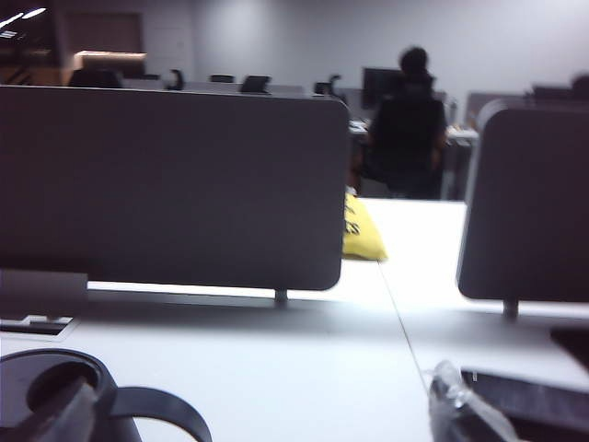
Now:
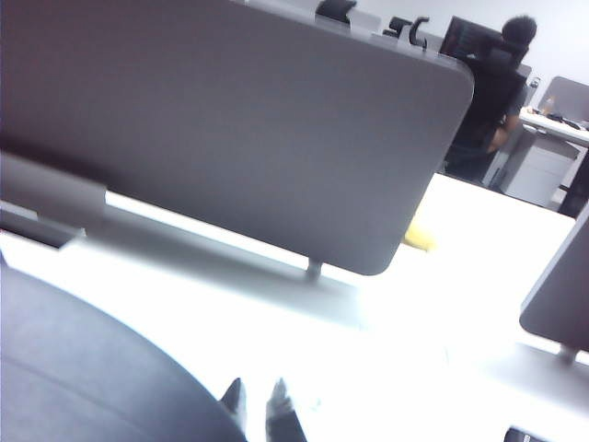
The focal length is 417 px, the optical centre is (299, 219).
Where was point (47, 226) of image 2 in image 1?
[42, 321]
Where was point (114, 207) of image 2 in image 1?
[95, 290]
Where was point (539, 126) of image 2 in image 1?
[470, 139]
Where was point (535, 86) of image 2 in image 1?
[454, 106]
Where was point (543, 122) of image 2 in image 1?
[471, 135]
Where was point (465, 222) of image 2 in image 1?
[409, 231]
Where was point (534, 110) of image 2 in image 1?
[461, 126]
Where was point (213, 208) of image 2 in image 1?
[182, 268]
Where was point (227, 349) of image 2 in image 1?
[218, 374]
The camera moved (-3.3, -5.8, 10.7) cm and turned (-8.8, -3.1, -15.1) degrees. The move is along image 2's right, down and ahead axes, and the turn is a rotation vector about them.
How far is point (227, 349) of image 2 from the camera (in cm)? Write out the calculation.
In image 1: (218, 374)
Lens distortion: small
Without the rotation = (218, 374) rotated by (8.8, 3.1, 15.1) degrees = (216, 282)
Parallax in y = 282 − 349 = -67 px
Pixels from centre = 282 − 219 = 63 px
Depth = (focal length × move down − pixels from centre × move ahead) ÷ parallax = (417 × (-5.8) − 63 × 10.7) ÷ (-67) = (-2418.6 − 674.1) ÷ (-67) = -3092.7 ÷ (-67) = 46.2 cm
